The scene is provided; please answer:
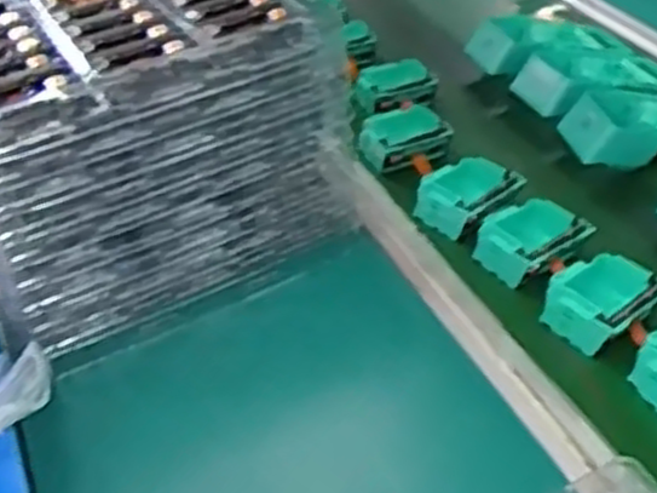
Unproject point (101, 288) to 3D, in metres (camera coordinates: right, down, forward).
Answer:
(-0.162, 0.030, 0.686)

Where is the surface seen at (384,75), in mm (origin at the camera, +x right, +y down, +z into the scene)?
(64, -186, 954)

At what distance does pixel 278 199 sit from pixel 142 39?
158mm

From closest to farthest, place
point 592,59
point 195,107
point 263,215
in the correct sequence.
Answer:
1. point 195,107
2. point 263,215
3. point 592,59

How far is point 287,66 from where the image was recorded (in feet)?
2.188

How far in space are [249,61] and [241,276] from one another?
0.590 feet

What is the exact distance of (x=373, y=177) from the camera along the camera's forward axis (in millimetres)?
844

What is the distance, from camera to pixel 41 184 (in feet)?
2.044

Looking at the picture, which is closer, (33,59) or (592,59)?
(33,59)

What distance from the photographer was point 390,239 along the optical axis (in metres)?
0.774

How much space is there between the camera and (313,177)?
0.730 meters

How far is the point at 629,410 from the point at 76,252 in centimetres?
40.8

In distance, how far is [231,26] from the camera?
2.221 feet

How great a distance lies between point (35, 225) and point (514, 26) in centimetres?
64.7

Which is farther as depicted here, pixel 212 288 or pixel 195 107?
pixel 212 288

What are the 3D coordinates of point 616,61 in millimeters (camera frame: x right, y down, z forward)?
(340, -218, 994)

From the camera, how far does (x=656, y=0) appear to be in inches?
50.16

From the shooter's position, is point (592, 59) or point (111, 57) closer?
point (111, 57)

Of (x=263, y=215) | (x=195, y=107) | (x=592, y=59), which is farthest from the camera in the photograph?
(x=592, y=59)

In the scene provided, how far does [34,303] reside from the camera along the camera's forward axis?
2.208 ft

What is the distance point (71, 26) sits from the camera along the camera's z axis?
0.695 meters

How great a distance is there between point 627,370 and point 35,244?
42.9 centimetres

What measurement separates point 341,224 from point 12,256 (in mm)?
256
